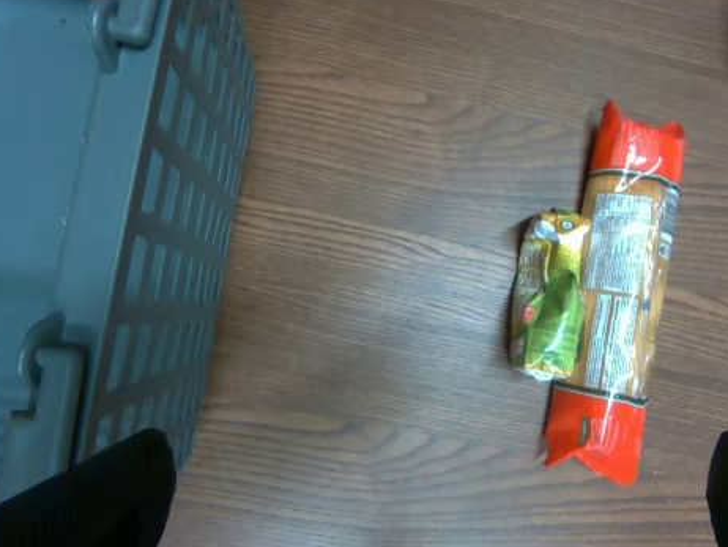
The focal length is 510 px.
How far should you strafe to line up with the grey plastic basket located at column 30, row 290? No need to be exact.
Answer:
Left by 31 centimetres.
